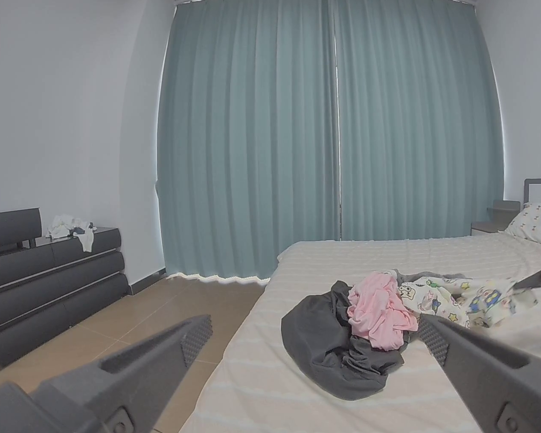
<question>From this vantage point, how far off is the point at (455, 97)? Report lengths in feet. Format: JSON</question>
<answer>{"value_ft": 4.5}</answer>
<question>Give the depth of the point at (315, 155) relative to the camera. Report lengths in feet. Format: JSON</question>
<answer>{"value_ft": 5.6}</answer>
<question>Estimate the distance that separates the point at (486, 161) and the point at (142, 261). Report lengths in feet. Format: JSON</question>
<answer>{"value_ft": 10.7}</answer>
